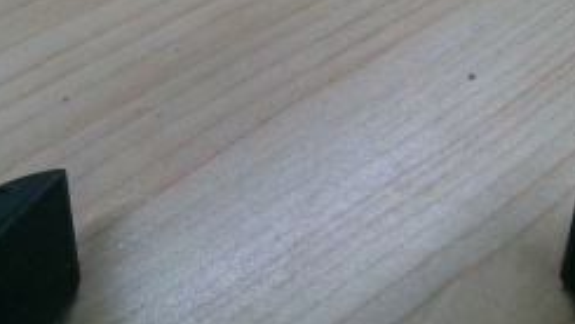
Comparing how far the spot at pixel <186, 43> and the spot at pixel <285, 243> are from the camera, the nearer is the spot at pixel <285, 243>.
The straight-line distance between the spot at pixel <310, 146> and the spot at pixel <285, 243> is 0.023 metres.
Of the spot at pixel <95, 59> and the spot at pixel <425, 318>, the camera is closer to the spot at pixel <425, 318>.
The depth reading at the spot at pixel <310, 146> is 0.115 metres.
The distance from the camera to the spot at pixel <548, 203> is 0.110 metres.
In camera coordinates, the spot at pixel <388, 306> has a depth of 0.099 metres.
